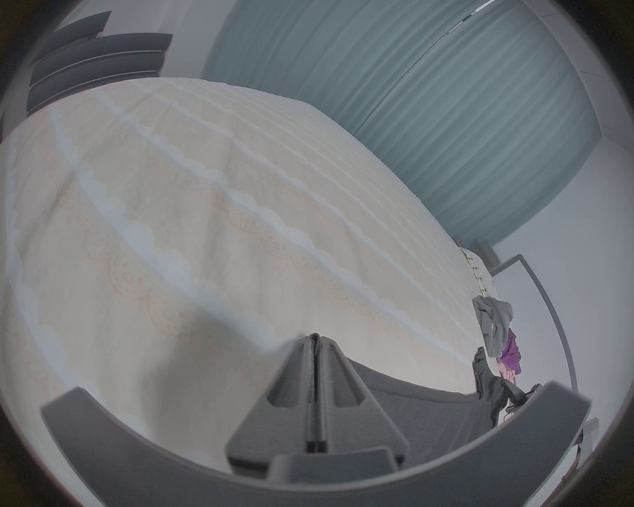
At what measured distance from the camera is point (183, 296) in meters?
0.072

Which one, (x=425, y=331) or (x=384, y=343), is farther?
(x=425, y=331)

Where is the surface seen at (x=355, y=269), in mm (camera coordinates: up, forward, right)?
(-16, 166, 38)

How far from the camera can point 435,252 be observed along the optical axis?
427mm

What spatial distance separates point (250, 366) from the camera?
0.074m

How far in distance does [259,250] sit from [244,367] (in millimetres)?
73

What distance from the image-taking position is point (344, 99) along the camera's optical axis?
0.943 metres

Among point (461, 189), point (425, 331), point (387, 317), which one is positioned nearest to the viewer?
point (387, 317)

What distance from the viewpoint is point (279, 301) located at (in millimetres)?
104

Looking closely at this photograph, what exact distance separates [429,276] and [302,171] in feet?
0.958

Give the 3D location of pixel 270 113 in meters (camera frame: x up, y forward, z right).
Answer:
(0.309, 0.308, -0.101)

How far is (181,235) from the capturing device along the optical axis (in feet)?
0.281

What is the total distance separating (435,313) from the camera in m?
0.228

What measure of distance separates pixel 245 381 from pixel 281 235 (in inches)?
4.01

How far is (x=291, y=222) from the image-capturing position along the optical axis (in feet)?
0.486

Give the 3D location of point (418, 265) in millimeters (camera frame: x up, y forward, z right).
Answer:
(-22, 282, 186)

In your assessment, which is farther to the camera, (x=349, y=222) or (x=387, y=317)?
(x=349, y=222)

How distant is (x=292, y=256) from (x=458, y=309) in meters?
0.421

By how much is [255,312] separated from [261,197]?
99 millimetres

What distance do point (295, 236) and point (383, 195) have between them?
0.343m

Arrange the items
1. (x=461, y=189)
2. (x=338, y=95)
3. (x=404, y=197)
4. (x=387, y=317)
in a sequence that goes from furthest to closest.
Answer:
(x=461, y=189) > (x=338, y=95) > (x=404, y=197) > (x=387, y=317)

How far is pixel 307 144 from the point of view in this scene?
0.960 feet
